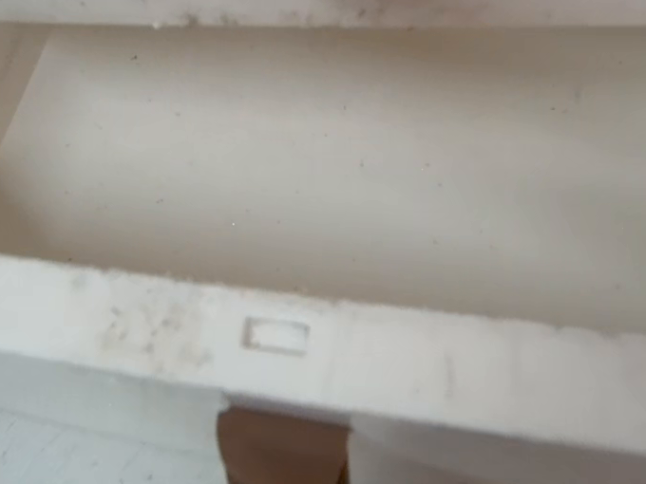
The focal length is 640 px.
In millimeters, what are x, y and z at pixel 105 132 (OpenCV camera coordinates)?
(-68, -33, 194)

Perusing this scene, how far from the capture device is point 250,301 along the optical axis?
0.09 meters

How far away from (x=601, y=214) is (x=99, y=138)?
145 mm

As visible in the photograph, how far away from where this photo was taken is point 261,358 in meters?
0.09

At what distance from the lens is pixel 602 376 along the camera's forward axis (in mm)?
83

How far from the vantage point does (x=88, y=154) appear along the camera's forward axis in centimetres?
19.2

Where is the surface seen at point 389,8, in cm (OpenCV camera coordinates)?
(1.0, -3.5, 9.8)

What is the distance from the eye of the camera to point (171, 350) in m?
0.09

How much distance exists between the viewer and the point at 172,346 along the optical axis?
9.2 cm

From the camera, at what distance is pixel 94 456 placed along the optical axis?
6.29 inches

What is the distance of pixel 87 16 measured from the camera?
0.11 m

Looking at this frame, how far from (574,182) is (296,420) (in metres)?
0.11

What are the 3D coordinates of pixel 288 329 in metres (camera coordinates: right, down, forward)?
(-0.005, 0.011, 0.091)

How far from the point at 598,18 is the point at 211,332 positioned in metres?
0.07

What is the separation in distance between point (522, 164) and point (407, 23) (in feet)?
0.27

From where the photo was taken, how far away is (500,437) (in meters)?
0.09
